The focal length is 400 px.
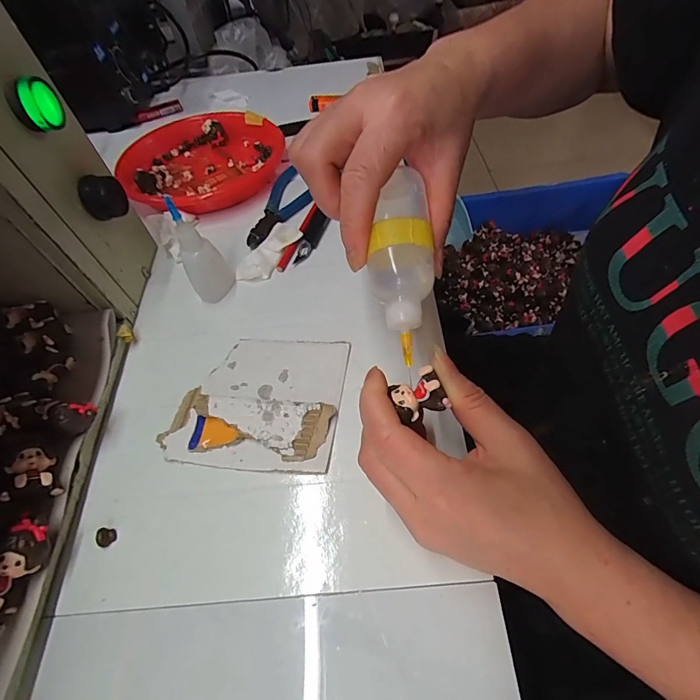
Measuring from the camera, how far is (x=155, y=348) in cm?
33.0

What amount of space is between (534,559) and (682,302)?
0.13 m

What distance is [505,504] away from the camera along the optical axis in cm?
17.1

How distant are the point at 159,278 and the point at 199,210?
85mm

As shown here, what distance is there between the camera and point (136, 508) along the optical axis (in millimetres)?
257

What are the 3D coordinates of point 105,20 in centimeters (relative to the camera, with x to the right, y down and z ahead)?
(-28.6, -38.6, 50.8)

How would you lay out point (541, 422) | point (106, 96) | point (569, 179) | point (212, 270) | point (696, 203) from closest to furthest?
point (696, 203) < point (541, 422) < point (212, 270) < point (106, 96) < point (569, 179)

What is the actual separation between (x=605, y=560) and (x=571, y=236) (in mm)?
897

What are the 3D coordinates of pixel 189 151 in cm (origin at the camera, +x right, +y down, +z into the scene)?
(-18.8, -23.2, 49.4)

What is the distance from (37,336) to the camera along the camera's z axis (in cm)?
29.8

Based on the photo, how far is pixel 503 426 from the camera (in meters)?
0.20

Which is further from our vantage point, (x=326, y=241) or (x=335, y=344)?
(x=326, y=241)

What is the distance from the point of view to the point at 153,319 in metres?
0.35

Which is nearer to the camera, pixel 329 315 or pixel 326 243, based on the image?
pixel 329 315

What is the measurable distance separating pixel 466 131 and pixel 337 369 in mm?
174

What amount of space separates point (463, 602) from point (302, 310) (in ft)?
0.79

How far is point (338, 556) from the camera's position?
0.23 m

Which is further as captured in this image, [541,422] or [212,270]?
[212,270]

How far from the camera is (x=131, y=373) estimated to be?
1.053ft

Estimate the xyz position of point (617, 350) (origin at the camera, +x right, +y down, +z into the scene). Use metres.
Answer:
(0.145, 0.001, 0.209)

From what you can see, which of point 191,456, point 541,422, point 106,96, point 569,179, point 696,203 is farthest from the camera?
point 569,179

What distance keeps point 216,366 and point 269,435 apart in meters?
0.08

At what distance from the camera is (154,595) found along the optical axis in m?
0.23
